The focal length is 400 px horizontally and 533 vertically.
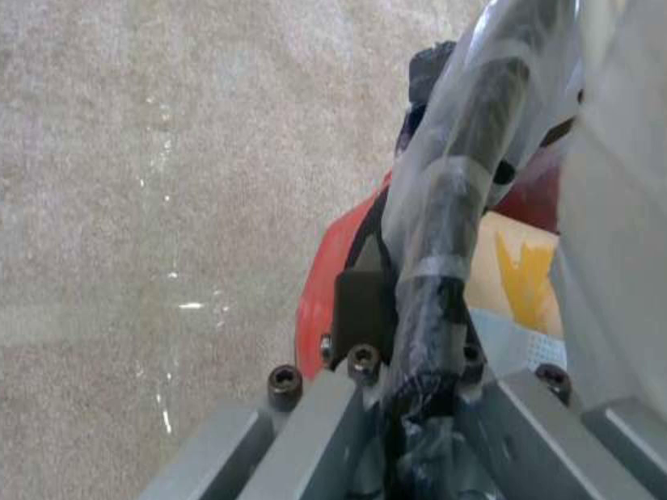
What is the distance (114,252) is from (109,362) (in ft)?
0.259

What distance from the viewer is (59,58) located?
0.418m

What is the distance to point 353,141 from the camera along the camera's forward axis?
0.558 meters

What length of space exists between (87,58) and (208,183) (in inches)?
6.14

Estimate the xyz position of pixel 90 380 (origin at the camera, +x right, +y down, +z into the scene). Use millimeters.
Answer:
(-209, 84, 347)

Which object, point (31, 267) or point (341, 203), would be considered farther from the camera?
point (341, 203)

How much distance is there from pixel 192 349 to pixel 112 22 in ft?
0.966

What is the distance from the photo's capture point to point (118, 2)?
18.41 inches

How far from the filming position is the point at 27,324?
0.340m

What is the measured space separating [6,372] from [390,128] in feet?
1.622

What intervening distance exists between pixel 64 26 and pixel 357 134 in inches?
13.77

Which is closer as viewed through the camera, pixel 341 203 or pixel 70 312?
pixel 70 312

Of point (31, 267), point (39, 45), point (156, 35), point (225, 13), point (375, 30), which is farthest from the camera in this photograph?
point (375, 30)

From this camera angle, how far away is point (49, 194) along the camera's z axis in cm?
37.6

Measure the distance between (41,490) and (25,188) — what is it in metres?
0.198

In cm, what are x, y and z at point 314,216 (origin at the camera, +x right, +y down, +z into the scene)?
(-2.2, -3.1, 49.0)

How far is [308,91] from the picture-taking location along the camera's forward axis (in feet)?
1.811

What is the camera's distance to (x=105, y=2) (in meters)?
0.461

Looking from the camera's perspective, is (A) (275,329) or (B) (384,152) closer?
(A) (275,329)

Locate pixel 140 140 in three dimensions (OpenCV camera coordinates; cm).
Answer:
(-20.3, -8.7, 42.8)

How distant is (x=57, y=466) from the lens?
12.63 inches

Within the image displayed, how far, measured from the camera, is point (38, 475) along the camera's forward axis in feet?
1.031

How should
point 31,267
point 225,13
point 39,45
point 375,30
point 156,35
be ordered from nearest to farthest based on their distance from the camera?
point 31,267 → point 39,45 → point 156,35 → point 225,13 → point 375,30
